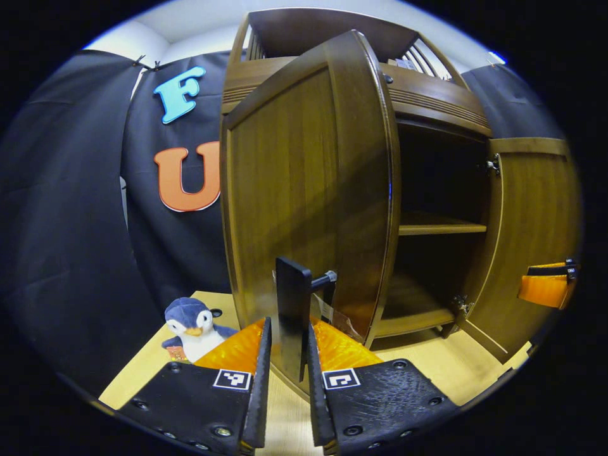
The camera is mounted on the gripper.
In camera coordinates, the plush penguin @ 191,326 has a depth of 11.4 inches.
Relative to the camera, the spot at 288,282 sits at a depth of 4.6 inches.
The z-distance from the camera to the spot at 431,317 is 15.8 inches.
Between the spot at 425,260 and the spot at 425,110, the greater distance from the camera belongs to the spot at 425,260.
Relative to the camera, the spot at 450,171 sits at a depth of 17.0 inches.
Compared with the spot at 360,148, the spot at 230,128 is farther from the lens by 5.4 inches.
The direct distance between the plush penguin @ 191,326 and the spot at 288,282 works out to 12.1 inches.
